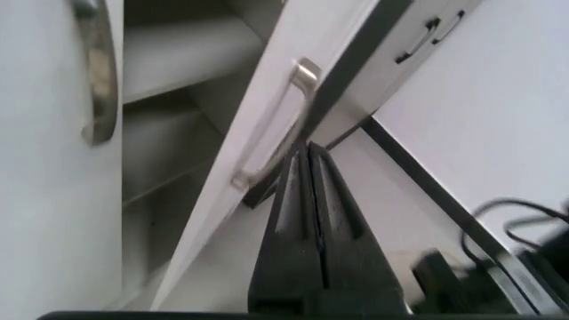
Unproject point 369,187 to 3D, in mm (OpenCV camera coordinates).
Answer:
(354, 98, 1179)

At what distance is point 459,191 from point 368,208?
47.3 cm

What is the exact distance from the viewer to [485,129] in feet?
3.609

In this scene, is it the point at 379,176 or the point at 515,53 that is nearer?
the point at 515,53

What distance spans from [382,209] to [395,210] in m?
0.073

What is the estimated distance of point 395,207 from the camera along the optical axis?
1204 millimetres

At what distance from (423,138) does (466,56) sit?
364 mm

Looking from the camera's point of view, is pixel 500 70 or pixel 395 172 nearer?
pixel 500 70

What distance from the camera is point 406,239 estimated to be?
1117mm

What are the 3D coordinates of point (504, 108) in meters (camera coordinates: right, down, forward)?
(0.795, -0.194, 1.022)

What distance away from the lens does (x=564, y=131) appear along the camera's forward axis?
3.146 feet

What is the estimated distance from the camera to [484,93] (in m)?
1.054

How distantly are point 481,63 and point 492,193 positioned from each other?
0.544 metres

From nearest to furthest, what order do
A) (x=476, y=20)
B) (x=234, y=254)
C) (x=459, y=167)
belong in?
(x=234, y=254), (x=476, y=20), (x=459, y=167)

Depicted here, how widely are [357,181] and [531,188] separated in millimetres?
632

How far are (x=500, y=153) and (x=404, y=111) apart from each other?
39.4 cm

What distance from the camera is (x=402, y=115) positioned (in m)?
1.272

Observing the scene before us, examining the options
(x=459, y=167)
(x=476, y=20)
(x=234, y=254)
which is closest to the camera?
(x=234, y=254)

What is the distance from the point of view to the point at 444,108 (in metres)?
1.160

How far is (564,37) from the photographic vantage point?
2.833 feet

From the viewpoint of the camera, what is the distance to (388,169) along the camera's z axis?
4.275ft

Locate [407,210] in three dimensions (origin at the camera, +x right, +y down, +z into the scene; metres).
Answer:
(0.535, 0.202, 1.232)

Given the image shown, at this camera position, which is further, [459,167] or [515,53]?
[459,167]
